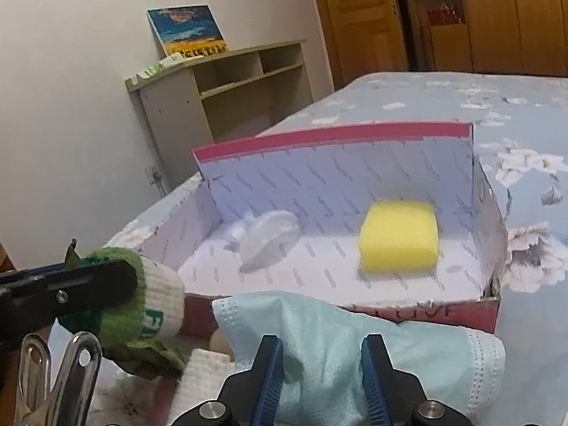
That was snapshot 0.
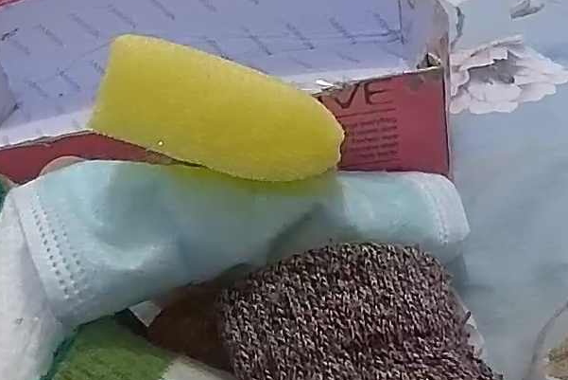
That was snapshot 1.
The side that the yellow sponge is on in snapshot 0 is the right.
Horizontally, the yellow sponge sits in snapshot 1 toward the left.
